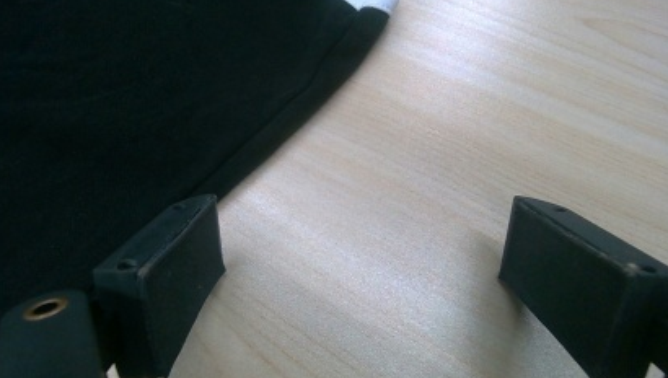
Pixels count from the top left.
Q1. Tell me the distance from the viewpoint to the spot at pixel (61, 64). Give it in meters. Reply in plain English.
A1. The camera sees the spot at pixel (61, 64) at a depth of 0.142 meters.

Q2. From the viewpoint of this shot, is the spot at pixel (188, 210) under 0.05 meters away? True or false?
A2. False.

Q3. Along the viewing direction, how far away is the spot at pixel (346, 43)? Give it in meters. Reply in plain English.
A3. The spot at pixel (346, 43) is at a depth of 0.152 meters.

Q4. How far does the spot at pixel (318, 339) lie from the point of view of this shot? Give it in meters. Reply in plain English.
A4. The spot at pixel (318, 339) appears at a camera distance of 0.101 meters.

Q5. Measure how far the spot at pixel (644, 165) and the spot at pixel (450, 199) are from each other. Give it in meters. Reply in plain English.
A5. The distance of the spot at pixel (644, 165) from the spot at pixel (450, 199) is about 0.074 meters.

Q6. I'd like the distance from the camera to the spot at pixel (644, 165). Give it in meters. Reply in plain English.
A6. The spot at pixel (644, 165) appears at a camera distance of 0.129 meters.

